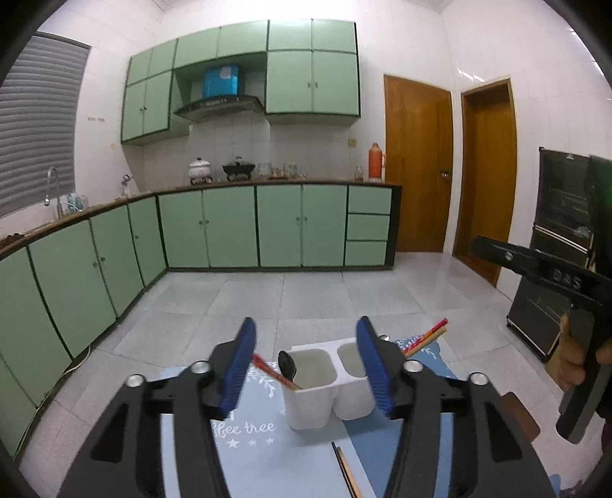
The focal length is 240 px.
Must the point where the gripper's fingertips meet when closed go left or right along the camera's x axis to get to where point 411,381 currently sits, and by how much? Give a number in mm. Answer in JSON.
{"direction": "right", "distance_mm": 43}

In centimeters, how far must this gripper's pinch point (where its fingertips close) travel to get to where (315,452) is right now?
27.2

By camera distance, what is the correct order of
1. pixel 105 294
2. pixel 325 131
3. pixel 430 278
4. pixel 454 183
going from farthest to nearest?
pixel 454 183, pixel 325 131, pixel 430 278, pixel 105 294

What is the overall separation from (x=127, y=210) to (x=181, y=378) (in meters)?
1.85

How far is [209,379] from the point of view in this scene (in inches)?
3.07

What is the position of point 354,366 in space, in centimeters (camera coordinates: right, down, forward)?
(7.0, 15.0, 30.5)

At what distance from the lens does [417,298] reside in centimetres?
161.3

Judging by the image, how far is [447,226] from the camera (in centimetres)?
247.6

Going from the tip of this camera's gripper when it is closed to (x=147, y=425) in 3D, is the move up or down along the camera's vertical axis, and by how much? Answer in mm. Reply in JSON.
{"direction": "down", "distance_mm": 24}

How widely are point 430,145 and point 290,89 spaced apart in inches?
64.08

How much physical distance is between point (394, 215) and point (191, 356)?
1809 millimetres

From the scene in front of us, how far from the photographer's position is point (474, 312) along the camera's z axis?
4.543 feet

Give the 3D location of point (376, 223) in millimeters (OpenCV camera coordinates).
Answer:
(592, -313, 1891)

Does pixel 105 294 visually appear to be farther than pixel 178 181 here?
No

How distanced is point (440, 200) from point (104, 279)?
3239 mm

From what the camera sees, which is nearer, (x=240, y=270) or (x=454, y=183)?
(x=240, y=270)

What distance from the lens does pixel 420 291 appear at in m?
1.70

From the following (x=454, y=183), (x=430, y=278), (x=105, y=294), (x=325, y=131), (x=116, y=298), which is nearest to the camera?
(x=105, y=294)

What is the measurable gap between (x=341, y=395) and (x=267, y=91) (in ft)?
6.72

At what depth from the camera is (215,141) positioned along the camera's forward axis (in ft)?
6.80

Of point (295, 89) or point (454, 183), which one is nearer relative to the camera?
point (295, 89)

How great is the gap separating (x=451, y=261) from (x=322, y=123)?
2027 millimetres

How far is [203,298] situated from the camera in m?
1.61

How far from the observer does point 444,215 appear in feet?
7.97

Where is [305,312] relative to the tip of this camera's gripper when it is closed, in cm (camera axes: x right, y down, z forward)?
(0.1, 29.9, 134.7)

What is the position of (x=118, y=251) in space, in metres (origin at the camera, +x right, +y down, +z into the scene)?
(-1.302, -0.060, 1.252)

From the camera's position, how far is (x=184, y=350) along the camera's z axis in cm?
109.1
